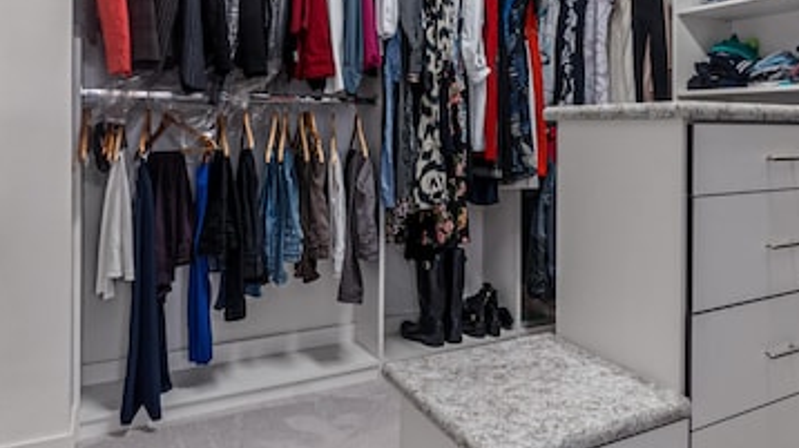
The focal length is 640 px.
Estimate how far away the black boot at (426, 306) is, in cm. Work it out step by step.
Edges: (420, 259), (421, 344)
Actual size ≈ 38.0 cm
Size in pixels = sqrt((421 - 420)^2 + (344 - 259)^2) = 85 px
Depth = focal length * actual size / size in pixels = 640 * 38.0 / 85 = 286.1 cm
